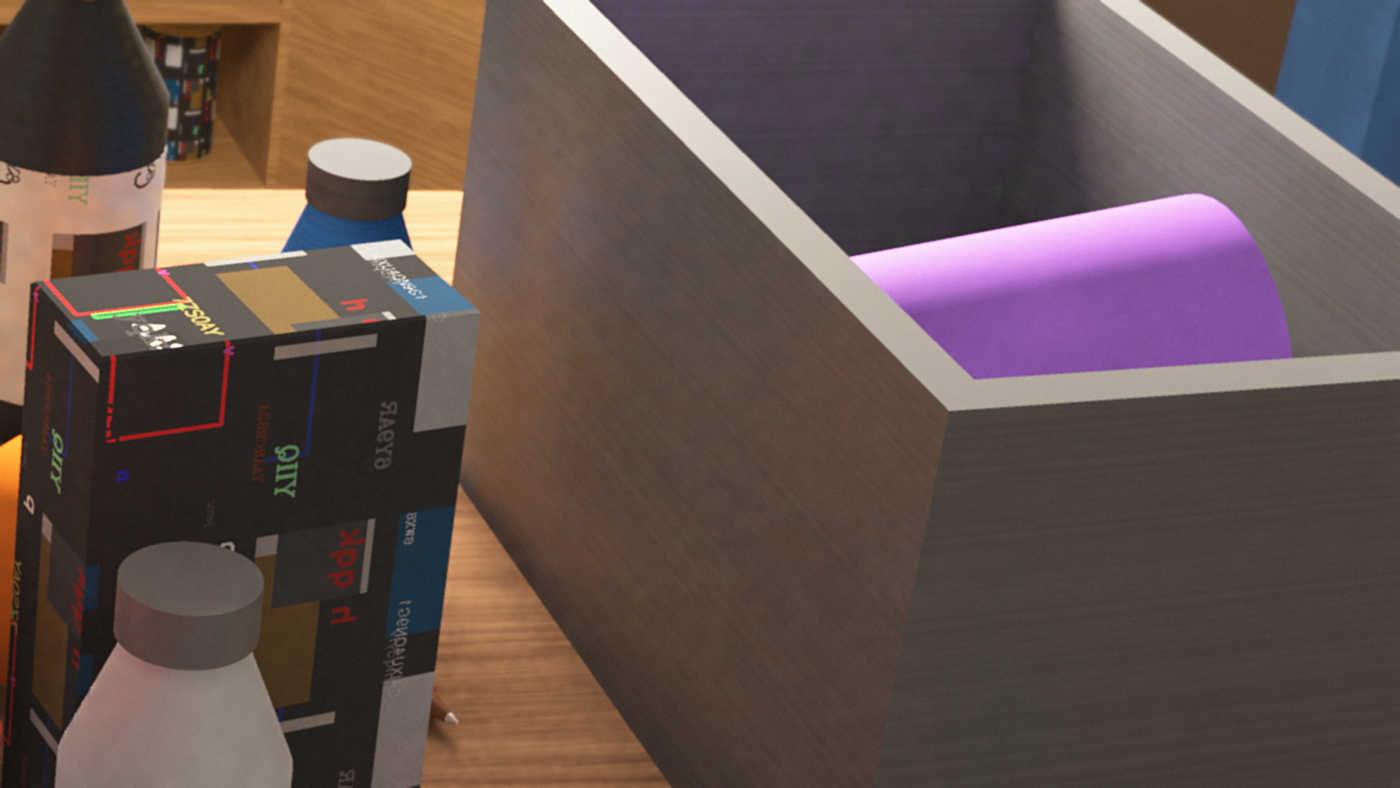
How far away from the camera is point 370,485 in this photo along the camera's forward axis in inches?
28.39

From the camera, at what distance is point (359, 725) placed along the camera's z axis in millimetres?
752

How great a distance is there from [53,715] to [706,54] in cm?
36.5

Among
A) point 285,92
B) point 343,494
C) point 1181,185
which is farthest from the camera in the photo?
point 285,92

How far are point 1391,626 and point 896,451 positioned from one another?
0.154 meters

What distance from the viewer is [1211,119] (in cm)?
95.8

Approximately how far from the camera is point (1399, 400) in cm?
78.7

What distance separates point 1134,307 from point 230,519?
9.96 inches

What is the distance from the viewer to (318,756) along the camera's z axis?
2.459ft

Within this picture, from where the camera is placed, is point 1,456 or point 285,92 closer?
point 1,456

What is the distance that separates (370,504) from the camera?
2.374ft

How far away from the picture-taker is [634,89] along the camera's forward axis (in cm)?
88.2

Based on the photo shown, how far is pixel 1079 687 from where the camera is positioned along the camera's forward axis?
2.587ft

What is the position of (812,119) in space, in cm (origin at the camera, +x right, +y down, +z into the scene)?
(3.6, -8.8, 102.8)

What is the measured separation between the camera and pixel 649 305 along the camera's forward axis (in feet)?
2.887

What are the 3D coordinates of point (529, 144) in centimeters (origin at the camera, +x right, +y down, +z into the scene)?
(-5.0, -7.4, 95.2)

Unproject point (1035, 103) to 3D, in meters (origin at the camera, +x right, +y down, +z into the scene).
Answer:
(0.109, -0.095, 1.049)

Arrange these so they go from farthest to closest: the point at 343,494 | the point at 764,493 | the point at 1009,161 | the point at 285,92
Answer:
the point at 285,92
the point at 1009,161
the point at 764,493
the point at 343,494

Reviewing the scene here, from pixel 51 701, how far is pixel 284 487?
0.236 ft

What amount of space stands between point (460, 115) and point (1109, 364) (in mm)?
1773

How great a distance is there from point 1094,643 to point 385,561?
0.578 ft

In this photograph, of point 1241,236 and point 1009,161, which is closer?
point 1241,236

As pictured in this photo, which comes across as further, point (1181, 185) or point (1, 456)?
point (1181, 185)
